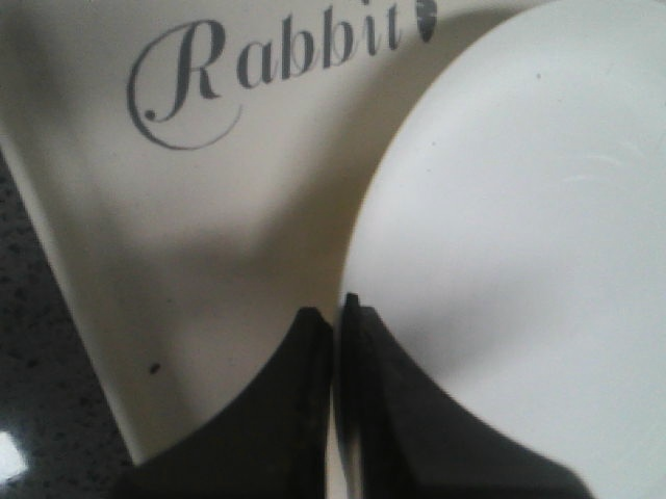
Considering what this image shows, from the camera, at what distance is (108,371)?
12.7 centimetres

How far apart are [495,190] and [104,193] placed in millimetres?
116

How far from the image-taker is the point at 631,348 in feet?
0.619

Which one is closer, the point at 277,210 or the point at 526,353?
the point at 277,210

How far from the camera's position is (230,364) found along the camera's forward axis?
13.8cm

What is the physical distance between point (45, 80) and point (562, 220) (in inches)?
6.29

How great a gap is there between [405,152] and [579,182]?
2.72 inches

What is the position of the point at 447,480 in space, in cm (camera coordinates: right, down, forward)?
(1.2, 2.8, 5.6)

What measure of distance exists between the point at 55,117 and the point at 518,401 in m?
0.161

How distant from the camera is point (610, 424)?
0.606 feet

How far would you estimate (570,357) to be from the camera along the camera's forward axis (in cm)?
17.9

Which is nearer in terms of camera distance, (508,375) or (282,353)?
(282,353)

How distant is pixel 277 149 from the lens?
5.70 inches

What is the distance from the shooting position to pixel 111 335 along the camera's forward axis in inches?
5.01

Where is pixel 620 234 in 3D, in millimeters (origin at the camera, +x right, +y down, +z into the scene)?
(104, 3, 186)

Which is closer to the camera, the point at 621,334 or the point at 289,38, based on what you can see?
the point at 289,38

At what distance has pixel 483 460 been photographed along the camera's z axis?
61mm

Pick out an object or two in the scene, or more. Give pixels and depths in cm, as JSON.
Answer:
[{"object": "plate", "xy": [519, 207], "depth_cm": 16.9}, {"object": "tray", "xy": [208, 228], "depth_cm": 13.7}]
